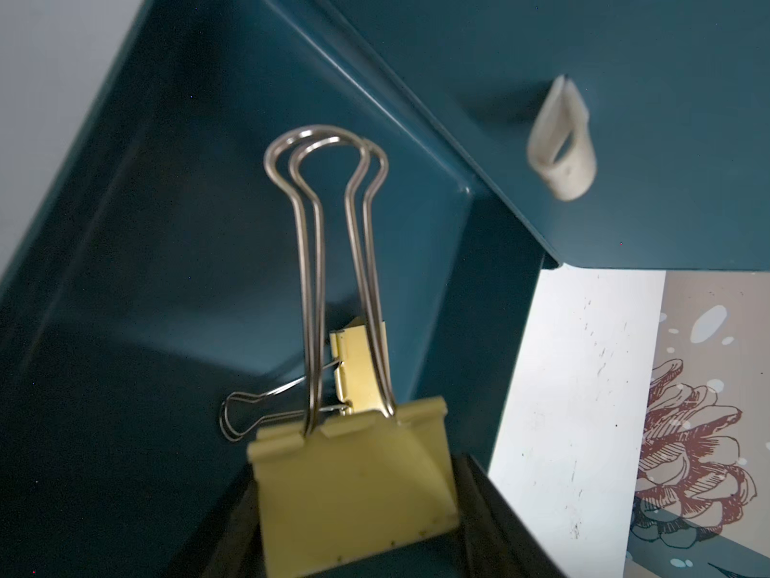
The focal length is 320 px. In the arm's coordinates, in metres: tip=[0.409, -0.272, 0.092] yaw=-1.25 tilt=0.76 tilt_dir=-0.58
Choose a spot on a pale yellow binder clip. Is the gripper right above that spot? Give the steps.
Pale yellow binder clip: at (382, 496)
Spot straight below the gripper: (362, 465)
Gap right in the image ≈ -0.007 m, ignoring height (the point only appears right of the landing spot because of the viewpoint)
Gap up in the image ≈ 0.002 m
Image right, in the arm's axes = (cos(yaw), sin(yaw)) = (cos(-1.25), sin(-1.25)) = (0.315, -0.949)
Image up, in the arm's axes = (-sin(yaw), cos(yaw)) = (0.949, 0.315)
Move = gap right * image right + gap up * image up = -0.007 * (0.315, -0.949) + 0.002 * (0.949, 0.315) = (0.000, 0.007) m
Target = tip + move = (0.409, -0.272) + (0.000, 0.007) = (0.409, -0.265) m
Length of the move = sqrt(0.000^2 + 0.007^2) = 0.007 m
Lined up (within 0.02 m)? 0.007 < 0.02, so yes
